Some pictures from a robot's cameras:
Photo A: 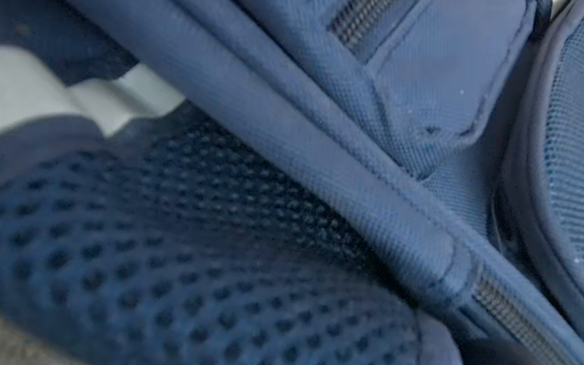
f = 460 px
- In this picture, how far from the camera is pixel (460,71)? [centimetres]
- 12.3 cm
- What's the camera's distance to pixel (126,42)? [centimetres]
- 8.7 cm
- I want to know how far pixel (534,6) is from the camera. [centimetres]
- 16.2 cm
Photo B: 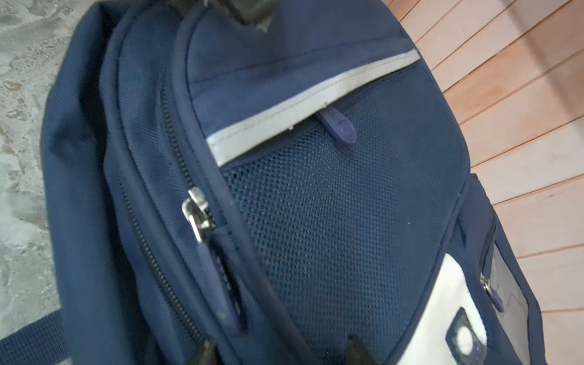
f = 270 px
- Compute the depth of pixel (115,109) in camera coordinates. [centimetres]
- 9.0 cm
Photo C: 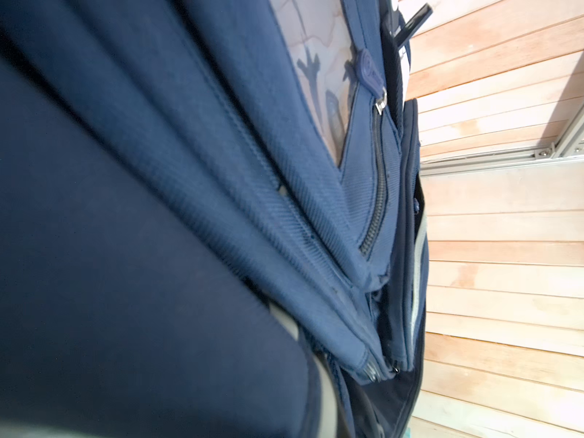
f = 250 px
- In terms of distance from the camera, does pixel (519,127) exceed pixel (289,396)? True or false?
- true
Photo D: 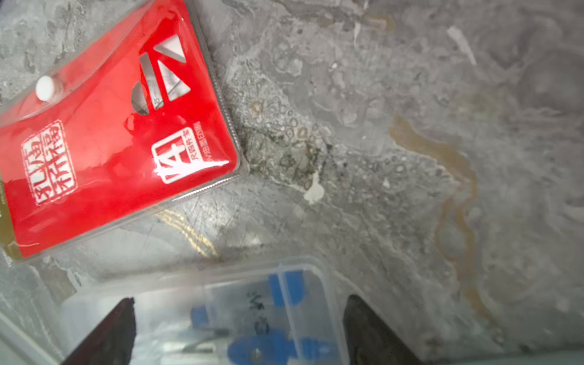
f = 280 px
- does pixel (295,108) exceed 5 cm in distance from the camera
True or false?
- true
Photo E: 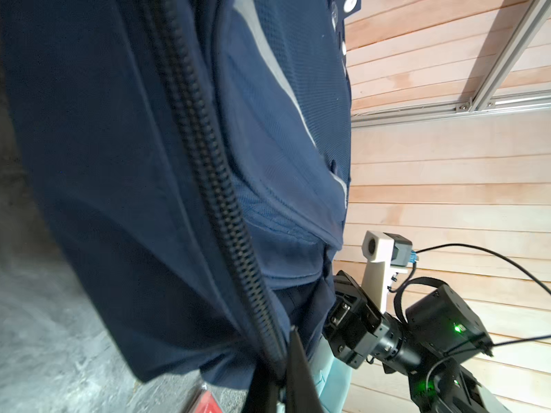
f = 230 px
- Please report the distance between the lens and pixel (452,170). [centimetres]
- 68.8 cm
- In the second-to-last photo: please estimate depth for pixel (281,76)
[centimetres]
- 10.8 cm
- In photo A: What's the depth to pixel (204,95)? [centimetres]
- 8.7 cm
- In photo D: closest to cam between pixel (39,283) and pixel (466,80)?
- pixel (466,80)
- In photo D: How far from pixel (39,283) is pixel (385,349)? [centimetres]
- 18.7 cm
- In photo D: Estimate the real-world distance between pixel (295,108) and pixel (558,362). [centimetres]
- 10.5 cm
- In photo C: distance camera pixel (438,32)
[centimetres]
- 39.3 cm
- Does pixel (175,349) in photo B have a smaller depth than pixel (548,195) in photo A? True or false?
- true
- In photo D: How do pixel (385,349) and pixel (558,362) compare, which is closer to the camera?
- pixel (385,349)
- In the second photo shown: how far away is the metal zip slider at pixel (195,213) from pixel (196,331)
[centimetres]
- 3.6 cm
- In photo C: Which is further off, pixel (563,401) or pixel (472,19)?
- pixel (563,401)
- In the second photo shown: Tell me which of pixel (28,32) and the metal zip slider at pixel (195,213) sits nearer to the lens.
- the metal zip slider at pixel (195,213)
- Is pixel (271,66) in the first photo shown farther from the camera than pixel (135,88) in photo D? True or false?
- false
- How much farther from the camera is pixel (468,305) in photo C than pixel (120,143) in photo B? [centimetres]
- 53.1 cm
